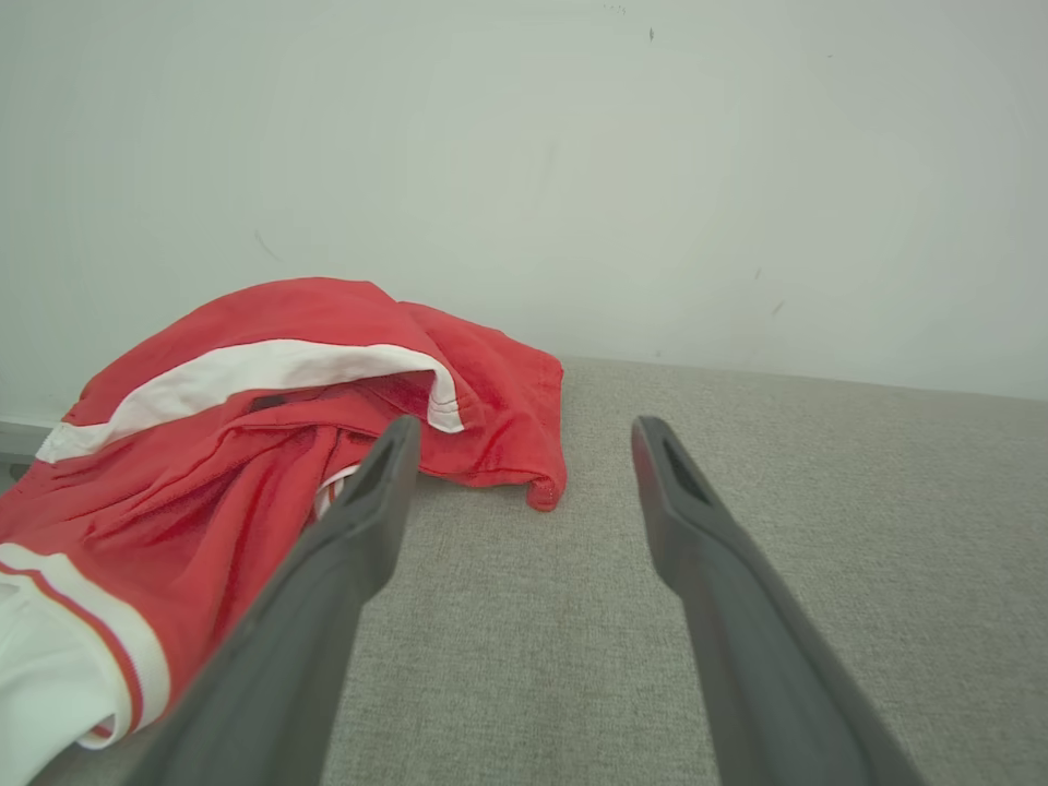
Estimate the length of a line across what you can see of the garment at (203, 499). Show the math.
Real size ~ 26.0 cm
Edge pixels: (22, 597), (507, 337)
Apparent size = sqrt((507 - 22)**2 + (597 - 337)**2) = 550 px
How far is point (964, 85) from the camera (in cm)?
44.8
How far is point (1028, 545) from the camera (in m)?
0.251
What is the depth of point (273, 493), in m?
0.222
